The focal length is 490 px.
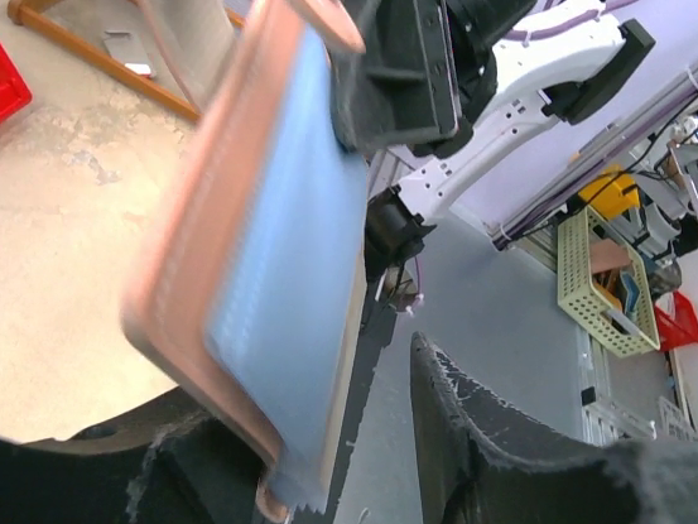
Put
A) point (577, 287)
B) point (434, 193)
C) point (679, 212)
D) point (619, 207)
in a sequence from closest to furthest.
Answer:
point (434, 193), point (679, 212), point (577, 287), point (619, 207)

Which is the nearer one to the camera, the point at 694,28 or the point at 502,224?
the point at 694,28

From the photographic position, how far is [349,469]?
543 mm

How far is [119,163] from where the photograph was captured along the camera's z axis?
1.992 feet

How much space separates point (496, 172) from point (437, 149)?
60.3 centimetres

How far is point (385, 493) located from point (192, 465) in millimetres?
533

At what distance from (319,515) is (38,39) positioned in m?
0.673

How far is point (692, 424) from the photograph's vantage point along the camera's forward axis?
284.3 centimetres

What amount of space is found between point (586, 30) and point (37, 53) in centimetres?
63.9

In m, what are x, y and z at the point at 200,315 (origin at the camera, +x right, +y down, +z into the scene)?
(-0.020, 0.007, 0.065)

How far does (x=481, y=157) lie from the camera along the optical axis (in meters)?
0.549

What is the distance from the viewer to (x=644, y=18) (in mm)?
664

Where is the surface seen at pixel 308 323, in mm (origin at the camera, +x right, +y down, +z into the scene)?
(-8, 13, 101)

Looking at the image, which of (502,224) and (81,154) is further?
(502,224)

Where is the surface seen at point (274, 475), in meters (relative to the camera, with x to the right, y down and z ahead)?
(-0.014, 0.041, 0.095)

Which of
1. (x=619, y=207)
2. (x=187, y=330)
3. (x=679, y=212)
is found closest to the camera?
(x=187, y=330)

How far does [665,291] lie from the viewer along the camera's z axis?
170.3 centimetres

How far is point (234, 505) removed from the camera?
90 millimetres

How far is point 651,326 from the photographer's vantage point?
3.214 feet

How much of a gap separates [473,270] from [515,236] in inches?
5.30

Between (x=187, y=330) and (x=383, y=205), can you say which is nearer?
(x=187, y=330)

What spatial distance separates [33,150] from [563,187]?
0.785 m

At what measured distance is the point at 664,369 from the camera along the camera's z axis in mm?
3058
